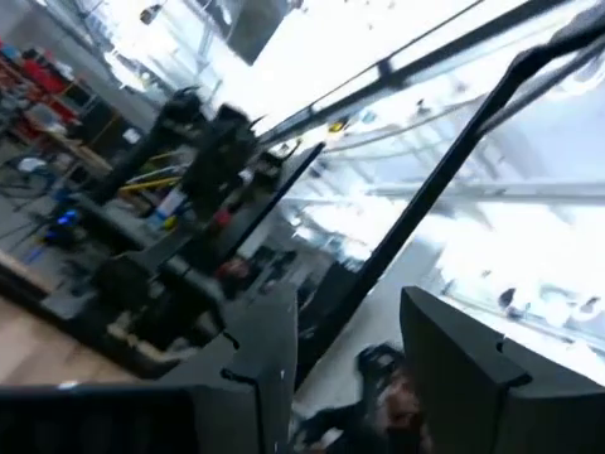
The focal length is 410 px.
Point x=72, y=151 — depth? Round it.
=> Around 4.5 m.
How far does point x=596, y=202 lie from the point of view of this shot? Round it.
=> Around 2.6 m.
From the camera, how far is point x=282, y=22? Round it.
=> Around 3.0 m.
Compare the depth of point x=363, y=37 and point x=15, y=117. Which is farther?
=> Point x=15, y=117.
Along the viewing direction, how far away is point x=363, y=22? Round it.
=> Around 2.4 m.
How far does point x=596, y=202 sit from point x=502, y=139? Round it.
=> Around 0.7 m.
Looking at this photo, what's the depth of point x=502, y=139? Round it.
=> Around 2.9 m.
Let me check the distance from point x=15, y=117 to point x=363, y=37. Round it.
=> Around 3.9 m.
